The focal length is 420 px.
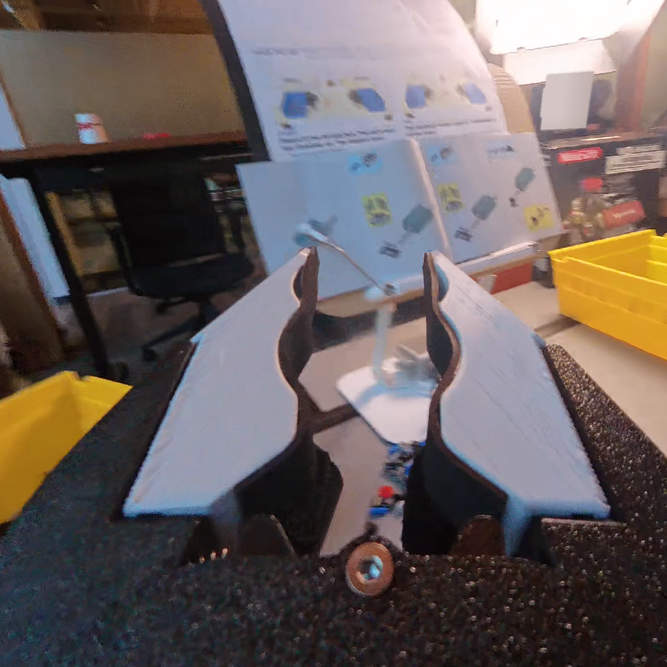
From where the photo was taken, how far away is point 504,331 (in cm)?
9.5

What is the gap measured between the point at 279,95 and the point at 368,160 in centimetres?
9.8

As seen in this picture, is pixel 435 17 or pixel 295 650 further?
pixel 435 17

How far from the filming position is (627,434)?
2.79 inches

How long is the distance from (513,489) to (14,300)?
2.65 m

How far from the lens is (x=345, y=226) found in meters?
0.38

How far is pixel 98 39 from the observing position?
3017 mm

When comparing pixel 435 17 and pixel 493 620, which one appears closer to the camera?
pixel 493 620

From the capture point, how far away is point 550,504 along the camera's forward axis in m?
0.06

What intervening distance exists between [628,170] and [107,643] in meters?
0.84

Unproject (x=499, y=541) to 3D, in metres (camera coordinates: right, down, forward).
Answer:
(0.023, 0.028, 0.059)

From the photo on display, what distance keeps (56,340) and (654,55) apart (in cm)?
504.1

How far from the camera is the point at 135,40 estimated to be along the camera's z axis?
121.54 inches

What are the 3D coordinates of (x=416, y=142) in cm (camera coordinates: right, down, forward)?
(8.2, -18.7, 39.1)

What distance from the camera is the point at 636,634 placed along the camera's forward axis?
0.05 m

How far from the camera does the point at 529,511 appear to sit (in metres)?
0.06

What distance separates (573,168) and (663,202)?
197mm

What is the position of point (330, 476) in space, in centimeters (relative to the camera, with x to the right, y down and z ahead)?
(0.1, 13.0, 40.9)

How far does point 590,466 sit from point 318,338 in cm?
85.0

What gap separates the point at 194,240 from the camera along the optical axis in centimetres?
227.8
